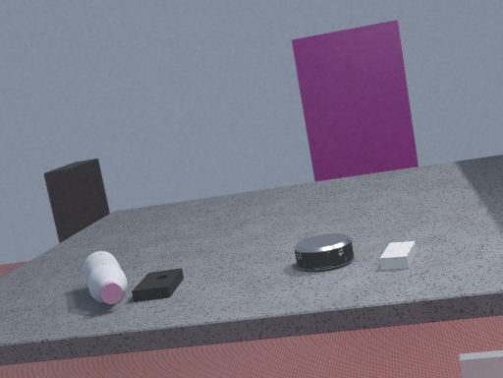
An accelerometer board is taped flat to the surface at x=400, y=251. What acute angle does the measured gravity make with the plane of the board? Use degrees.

Approx. 89 deg.

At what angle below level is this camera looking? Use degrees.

Approx. 9 deg.

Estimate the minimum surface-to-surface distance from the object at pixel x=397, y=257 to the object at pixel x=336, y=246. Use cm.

Approx. 5.1 cm.

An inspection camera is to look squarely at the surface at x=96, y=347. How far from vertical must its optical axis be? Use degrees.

Approx. 90 deg.

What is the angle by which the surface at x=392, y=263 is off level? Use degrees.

Approx. 90 deg.

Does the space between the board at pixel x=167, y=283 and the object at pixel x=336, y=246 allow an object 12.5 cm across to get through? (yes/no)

Yes.

